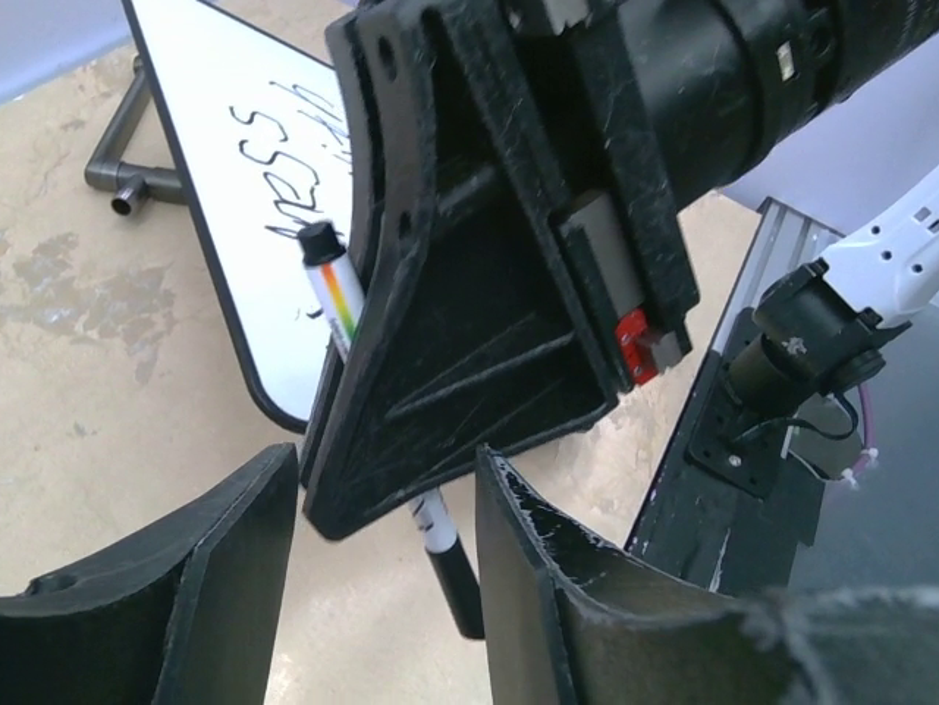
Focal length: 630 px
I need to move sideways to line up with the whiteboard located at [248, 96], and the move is 0.113m to the left.
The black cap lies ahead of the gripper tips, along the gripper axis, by 0.033m.
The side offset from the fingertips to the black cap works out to 0.014m to the left.
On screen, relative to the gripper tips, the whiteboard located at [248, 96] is higher.
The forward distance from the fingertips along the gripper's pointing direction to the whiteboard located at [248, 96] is 0.365m.
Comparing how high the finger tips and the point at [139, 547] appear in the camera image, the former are higher.
